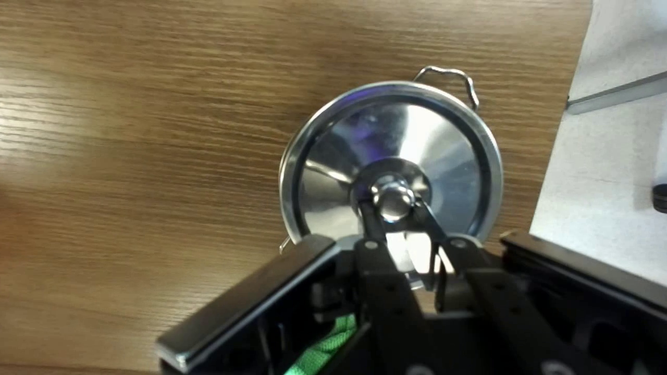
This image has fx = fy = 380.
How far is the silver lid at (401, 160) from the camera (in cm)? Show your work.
Real span ~ 10.2 cm
Endpoints: (281, 162), (500, 159)
Apparent span = sqrt((500 - 281)**2 + (162 - 159)**2) = 219 px
Depth = focal length * real span / apparent span = 380 * 10.2 / 219 = 17.7 cm
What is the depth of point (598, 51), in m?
0.866
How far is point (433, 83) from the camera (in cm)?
22.5
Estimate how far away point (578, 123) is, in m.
0.947
